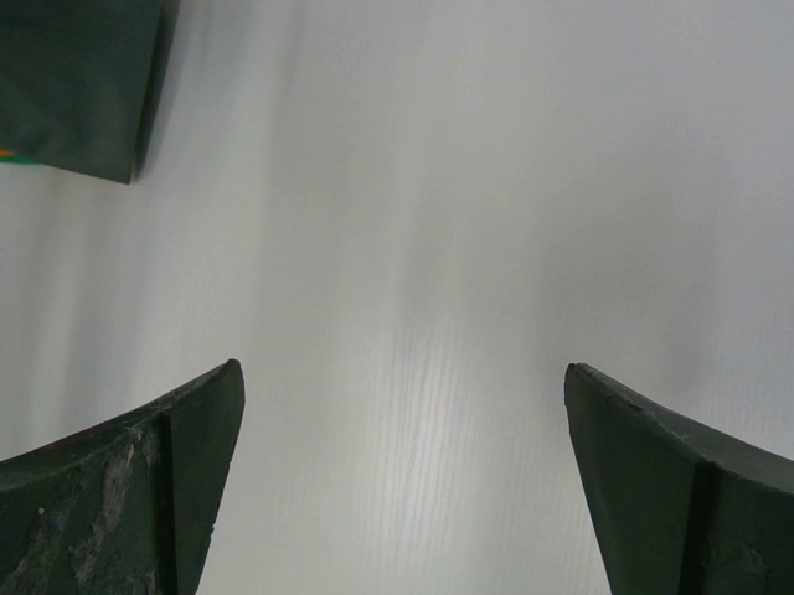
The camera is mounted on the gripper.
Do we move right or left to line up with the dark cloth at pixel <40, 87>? Left
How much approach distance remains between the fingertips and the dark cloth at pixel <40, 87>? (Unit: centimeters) 32 cm
